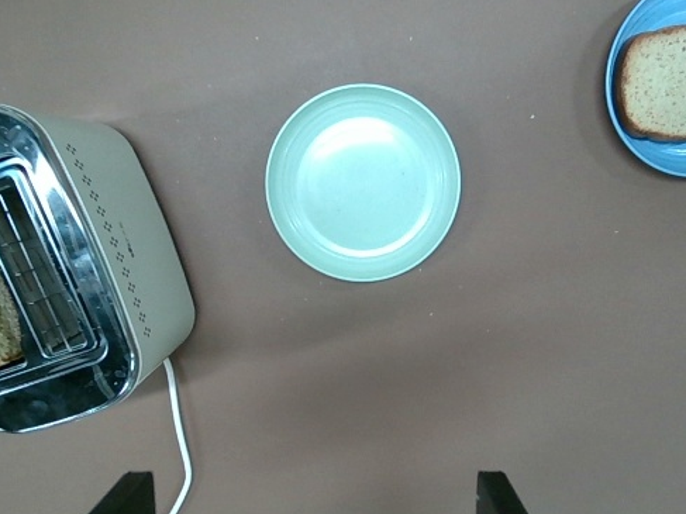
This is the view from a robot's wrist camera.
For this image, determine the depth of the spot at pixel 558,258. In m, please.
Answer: approximately 0.593 metres
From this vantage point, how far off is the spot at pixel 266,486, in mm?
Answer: approximately 640 millimetres
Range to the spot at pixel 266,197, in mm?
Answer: approximately 590 millimetres
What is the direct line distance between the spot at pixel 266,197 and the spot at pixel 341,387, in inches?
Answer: approximately 9.0 inches
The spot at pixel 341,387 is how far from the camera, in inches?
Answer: approximately 24.4 inches
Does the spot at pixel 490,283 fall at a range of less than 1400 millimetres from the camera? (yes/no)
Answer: yes
